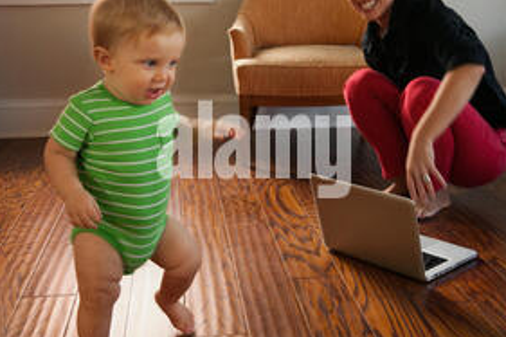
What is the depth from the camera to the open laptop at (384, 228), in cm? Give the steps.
Opposite edges: (314, 200), (477, 256)
Real size across the line of sight ≈ 40.7 cm
Apparent size = √((477 - 314)² + (256 - 200)²) = 172 px
Focal length ≈ 680 px
Depth = focal length × real size / apparent size = 680 × 40.7 / 172 = 160.9 cm
